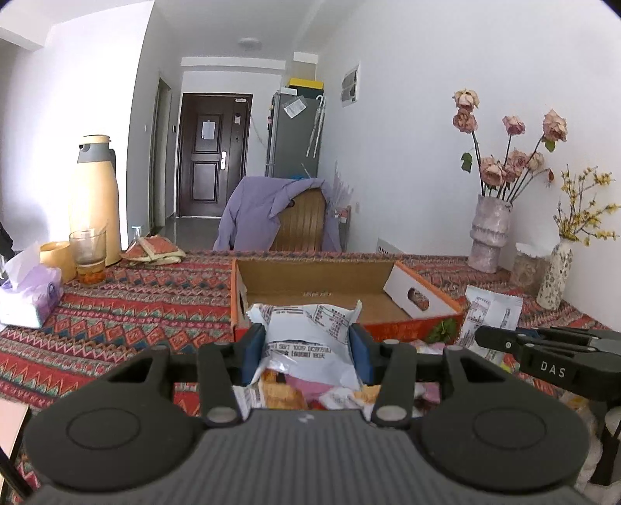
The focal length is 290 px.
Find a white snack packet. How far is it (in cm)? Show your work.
Pixel: (307, 346)
Edges: (303, 379), (304, 305)
Apparent span = √((304 − 303)² + (379 − 305)²) = 74 px
Real span ≈ 3.5 cm
Depth = focal length × real span / apparent span = 290 × 3.5 / 74 = 13.7 cm
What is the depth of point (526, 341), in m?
0.167
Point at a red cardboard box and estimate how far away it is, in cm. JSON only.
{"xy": [402, 307], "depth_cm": 53.8}
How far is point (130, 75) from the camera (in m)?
1.957
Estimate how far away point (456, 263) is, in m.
0.878
